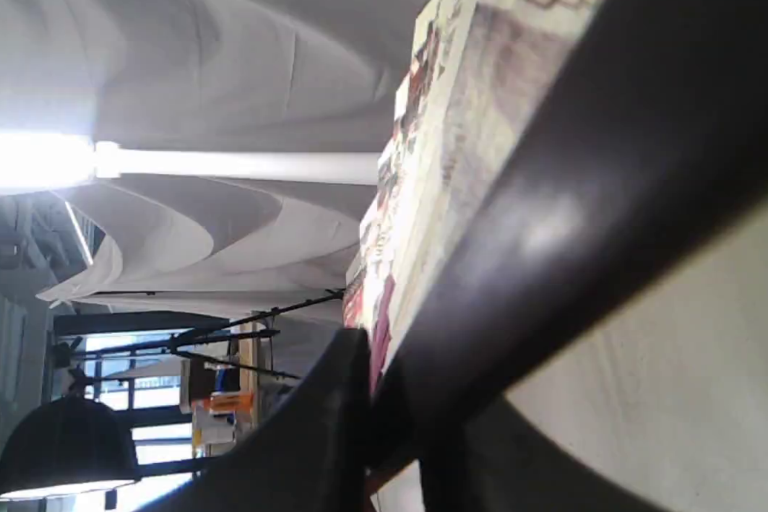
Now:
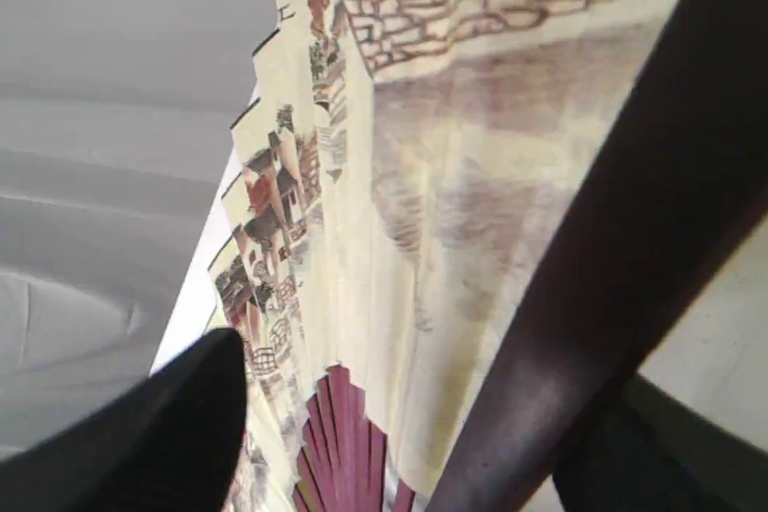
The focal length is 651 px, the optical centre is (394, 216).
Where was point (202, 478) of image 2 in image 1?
on the gripper
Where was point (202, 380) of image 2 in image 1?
on the gripper
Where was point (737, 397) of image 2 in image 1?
out of view
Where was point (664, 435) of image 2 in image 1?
on the gripper
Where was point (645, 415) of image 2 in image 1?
on the gripper
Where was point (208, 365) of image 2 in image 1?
on the gripper
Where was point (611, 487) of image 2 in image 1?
on the gripper
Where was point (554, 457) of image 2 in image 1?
on the gripper
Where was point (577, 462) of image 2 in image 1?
on the gripper
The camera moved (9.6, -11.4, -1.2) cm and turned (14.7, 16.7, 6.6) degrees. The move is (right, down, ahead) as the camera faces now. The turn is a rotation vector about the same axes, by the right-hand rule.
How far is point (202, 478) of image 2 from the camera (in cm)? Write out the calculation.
Match in image 1: it moves with the camera, so can't triangulate
Depth ≈ 9.6 cm
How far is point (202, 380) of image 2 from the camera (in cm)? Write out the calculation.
Match in image 1: it moves with the camera, so can't triangulate
Depth ≈ 9.4 cm
